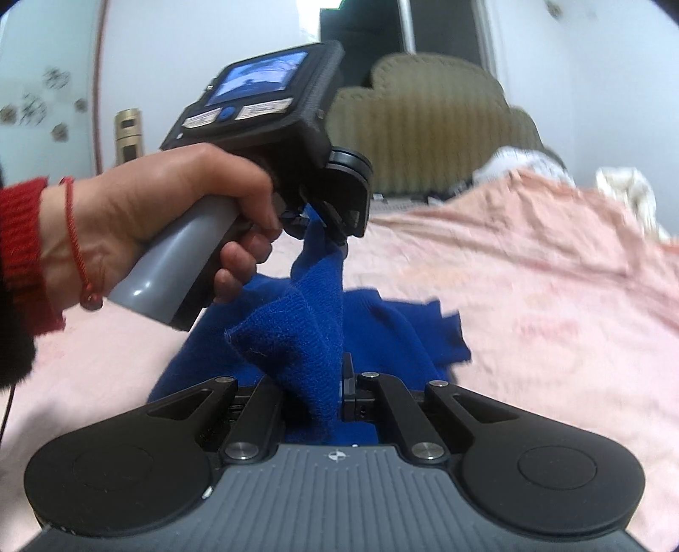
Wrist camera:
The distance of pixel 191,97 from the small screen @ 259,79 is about 152 centimeters.
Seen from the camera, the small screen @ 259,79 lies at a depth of 16 centimeters.
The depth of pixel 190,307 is 15 centimeters.
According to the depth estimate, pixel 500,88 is 140 centimeters from the camera.
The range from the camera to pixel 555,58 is 134 centimeters.
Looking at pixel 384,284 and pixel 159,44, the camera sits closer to pixel 384,284.
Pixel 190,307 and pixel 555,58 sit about 252 centimeters from each other.
